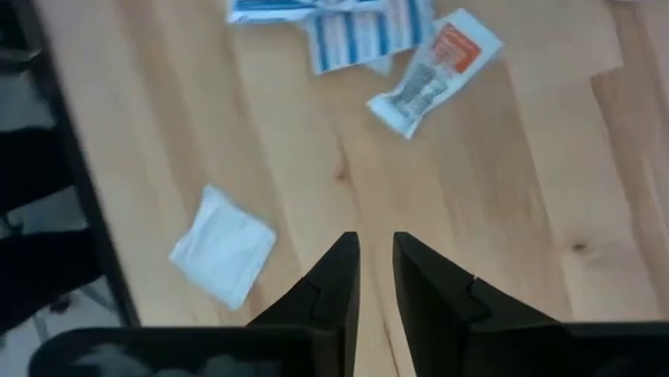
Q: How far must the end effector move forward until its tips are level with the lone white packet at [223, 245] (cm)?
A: The lone white packet at [223, 245]: 10.4 cm.
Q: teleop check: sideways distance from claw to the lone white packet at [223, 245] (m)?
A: Looks like 0.089 m left.
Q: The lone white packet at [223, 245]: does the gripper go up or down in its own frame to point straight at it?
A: Go down.
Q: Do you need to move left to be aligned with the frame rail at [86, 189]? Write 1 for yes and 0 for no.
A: 1
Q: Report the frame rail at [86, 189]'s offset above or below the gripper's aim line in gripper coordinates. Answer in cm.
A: The gripper should go 3.6 cm down.
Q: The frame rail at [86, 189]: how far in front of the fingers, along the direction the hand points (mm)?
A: The frame rail at [86, 189]: 146 mm.
